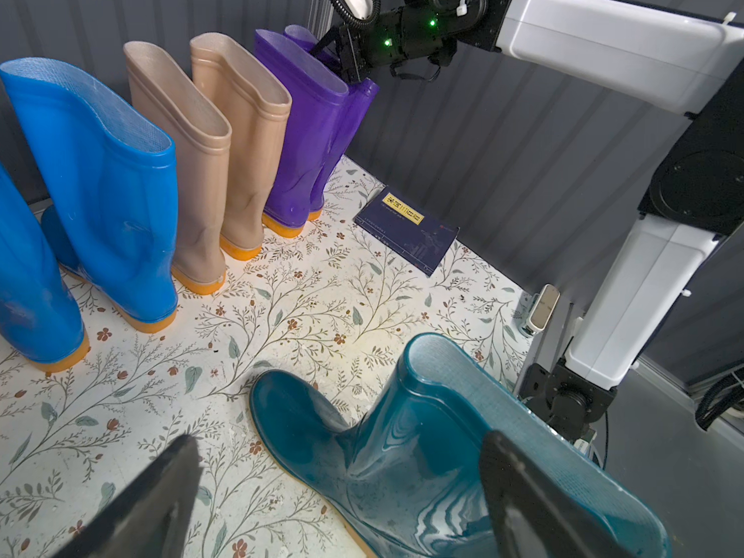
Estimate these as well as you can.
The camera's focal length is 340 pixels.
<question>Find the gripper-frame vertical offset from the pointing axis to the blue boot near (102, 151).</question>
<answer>up 3.5 cm</answer>
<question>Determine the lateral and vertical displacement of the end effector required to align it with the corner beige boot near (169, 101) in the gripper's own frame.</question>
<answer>left 15.5 cm and up 6.8 cm</answer>
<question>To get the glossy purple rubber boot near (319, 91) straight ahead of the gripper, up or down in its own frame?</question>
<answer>up</answer>
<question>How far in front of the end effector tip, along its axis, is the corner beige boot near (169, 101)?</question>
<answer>roughly 27.5 cm</answer>
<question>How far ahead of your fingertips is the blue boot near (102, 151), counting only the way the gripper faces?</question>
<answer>roughly 22.6 cm</answer>
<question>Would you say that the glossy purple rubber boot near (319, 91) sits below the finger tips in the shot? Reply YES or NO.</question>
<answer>NO</answer>
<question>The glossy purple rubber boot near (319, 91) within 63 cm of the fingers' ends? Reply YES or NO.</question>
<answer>YES</answer>
